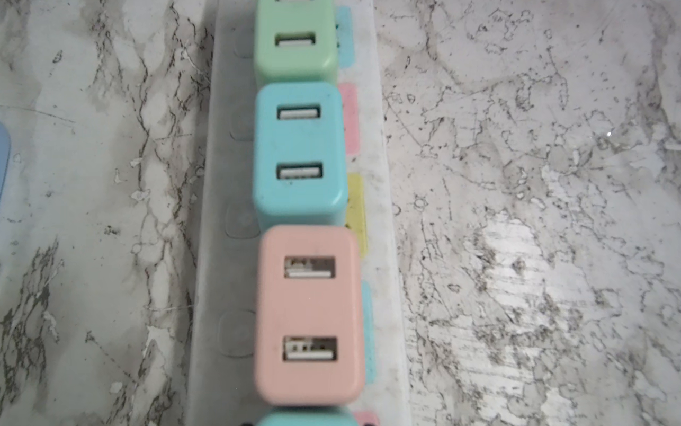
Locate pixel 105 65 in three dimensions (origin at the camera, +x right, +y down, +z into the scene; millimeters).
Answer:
(-121, -70, 175)

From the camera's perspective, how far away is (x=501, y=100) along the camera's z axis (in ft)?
0.613

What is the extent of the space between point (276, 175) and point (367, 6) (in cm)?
11.0

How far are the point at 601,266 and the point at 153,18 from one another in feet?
0.793

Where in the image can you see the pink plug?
(308, 313)

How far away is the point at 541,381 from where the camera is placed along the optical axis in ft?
0.466

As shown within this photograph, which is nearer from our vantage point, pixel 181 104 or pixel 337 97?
pixel 337 97

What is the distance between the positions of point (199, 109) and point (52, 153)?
0.235ft

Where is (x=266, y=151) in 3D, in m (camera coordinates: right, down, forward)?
(-0.019, -0.014, 0.090)

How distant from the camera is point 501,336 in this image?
14.7 cm

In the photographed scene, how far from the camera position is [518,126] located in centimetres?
18.2

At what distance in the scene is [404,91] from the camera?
0.184 m

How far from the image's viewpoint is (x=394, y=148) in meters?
0.173

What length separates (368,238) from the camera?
0.413 feet

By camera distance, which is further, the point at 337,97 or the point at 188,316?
the point at 188,316

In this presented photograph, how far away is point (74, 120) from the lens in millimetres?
162

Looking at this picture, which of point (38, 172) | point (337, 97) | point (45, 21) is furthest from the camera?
point (45, 21)

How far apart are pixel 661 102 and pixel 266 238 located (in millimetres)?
211

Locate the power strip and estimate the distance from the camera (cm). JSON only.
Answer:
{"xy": [385, 258], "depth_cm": 12.4}
